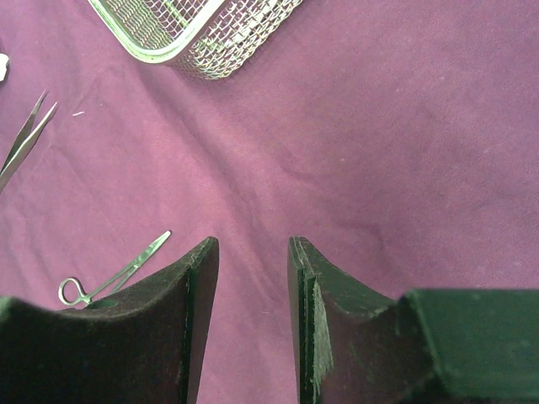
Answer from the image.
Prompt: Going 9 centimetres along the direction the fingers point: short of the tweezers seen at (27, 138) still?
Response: yes

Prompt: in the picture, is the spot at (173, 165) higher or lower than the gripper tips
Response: higher

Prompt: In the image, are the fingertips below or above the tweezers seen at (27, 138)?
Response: below

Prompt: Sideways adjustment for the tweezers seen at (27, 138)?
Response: left 21.0 centimetres

